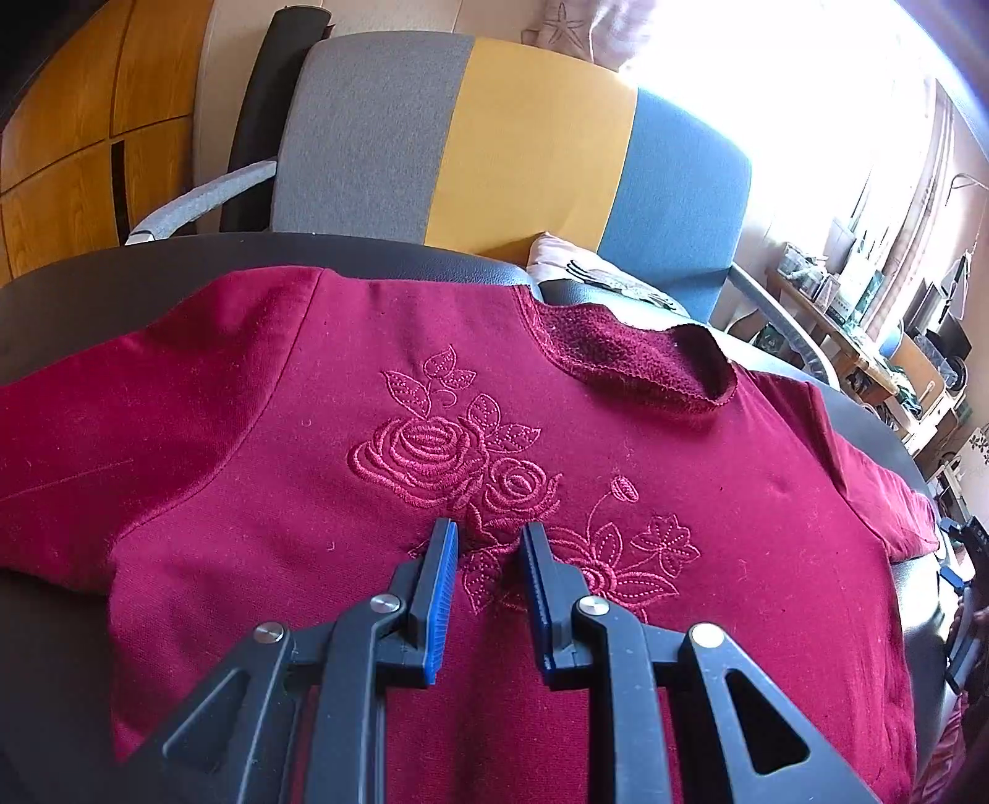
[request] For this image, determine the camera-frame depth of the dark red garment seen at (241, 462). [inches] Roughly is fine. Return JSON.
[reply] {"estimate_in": 4}
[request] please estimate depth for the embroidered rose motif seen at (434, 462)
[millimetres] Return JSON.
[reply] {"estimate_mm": 132}
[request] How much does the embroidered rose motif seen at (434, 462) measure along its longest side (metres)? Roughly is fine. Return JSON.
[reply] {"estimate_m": 0.05}
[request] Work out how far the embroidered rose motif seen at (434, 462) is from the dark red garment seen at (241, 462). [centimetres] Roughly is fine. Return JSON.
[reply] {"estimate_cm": 7}
